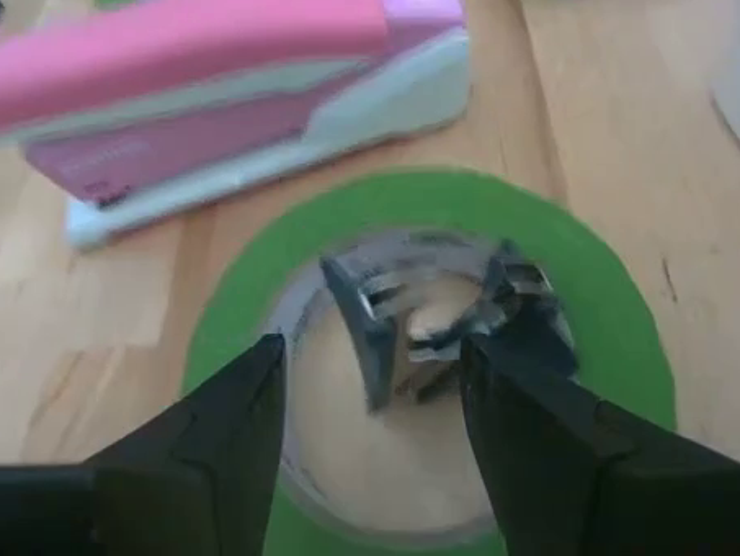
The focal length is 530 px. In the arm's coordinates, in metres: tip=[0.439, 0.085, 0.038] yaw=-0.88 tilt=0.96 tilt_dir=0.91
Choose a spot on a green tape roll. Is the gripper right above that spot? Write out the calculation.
Green tape roll: pixel (593, 295)
Where the gripper would land: (414, 417)
Error right in the image ≈ 0.048 m
Error up in the image ≈ 0.017 m
Image right, in the arm's axes = (cos(yaw), sin(yaw)) = (cos(-0.88), sin(-0.88)) = (0.637, -0.771)
Image up, in the arm's axes = (-sin(yaw), cos(yaw)) = (0.771, 0.637)
Move = error right × image right + error up × image up = 0.048 × (0.637, -0.771) + 0.017 × (0.771, 0.637) = (0.044, -0.026) m
Goal = tip + move = (0.439, 0.085) + (0.044, -0.026) = (0.483, 0.059) m
Length of the move = √(0.044² + (-0.026)²) = 0.051 m
Lined up (within 0.02 m)? 0.051 ≥ 0.02, so no
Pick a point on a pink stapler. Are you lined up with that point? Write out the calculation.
Pink stapler: pixel (203, 66)
Where the gripper would land: (414, 417)
Error right in the image ≈ -0.045 m
Error up in the image ≈ 0.090 m
Image right, in the arm's axes = (cos(yaw), sin(yaw)) = (cos(-0.88), sin(-0.88)) = (0.637, -0.771)
Image up, in the arm's axes = (-sin(yaw), cos(yaw)) = (0.771, 0.637)
Move = error right × image right + error up × image up = -0.045 × (0.637, -0.771) + 0.090 × (0.771, 0.637) = (0.041, 0.092) m
Goal = tip + move = (0.439, 0.085) + (0.041, 0.092) = (0.480, 0.177) m
Length of the move = √(0.041² + 0.092²) = 0.101 m
Lined up (within 0.02 m)? 0.101 ≥ 0.02, so no
